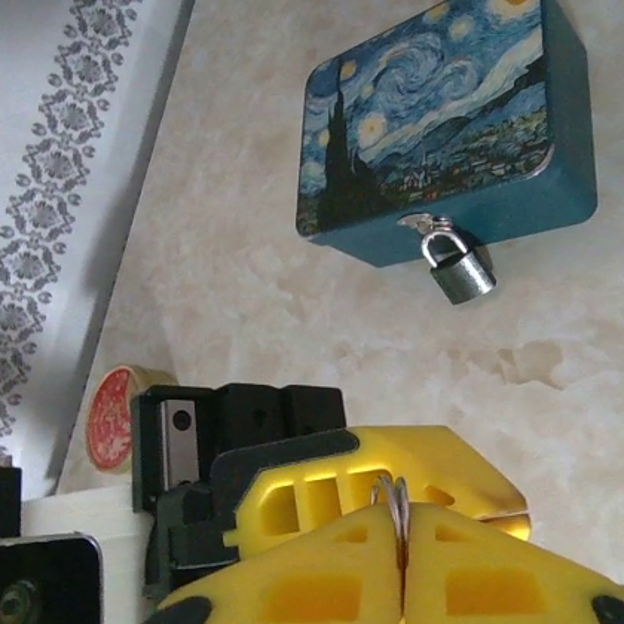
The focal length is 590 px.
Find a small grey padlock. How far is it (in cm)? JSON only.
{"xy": [462, 277], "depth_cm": 35.6}
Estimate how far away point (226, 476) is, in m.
0.14
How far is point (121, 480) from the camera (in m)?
0.56
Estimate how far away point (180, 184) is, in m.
0.62
